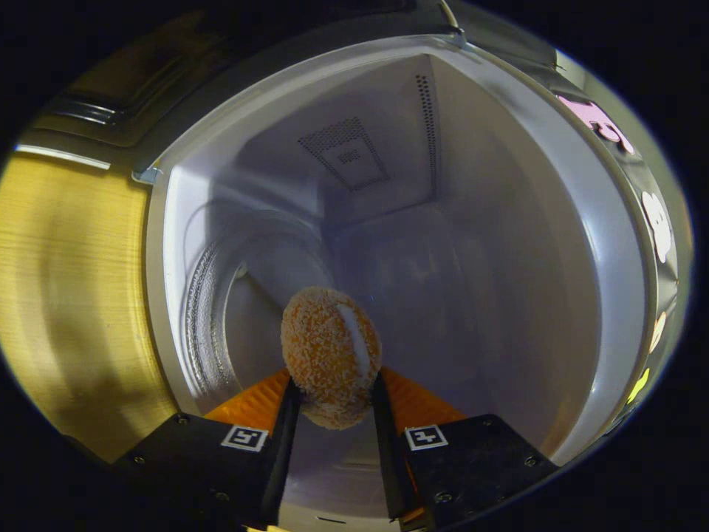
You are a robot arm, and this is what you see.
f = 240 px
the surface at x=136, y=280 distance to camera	4.2 in
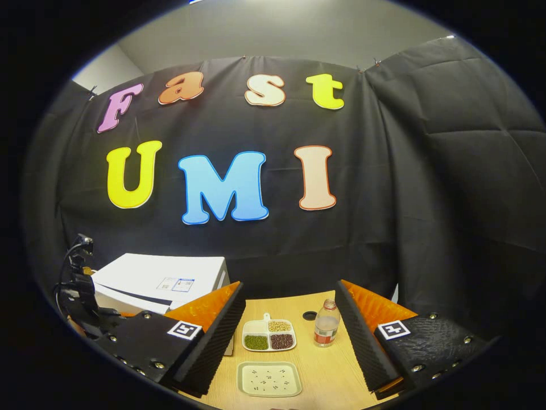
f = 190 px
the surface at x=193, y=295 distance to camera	12.5 in
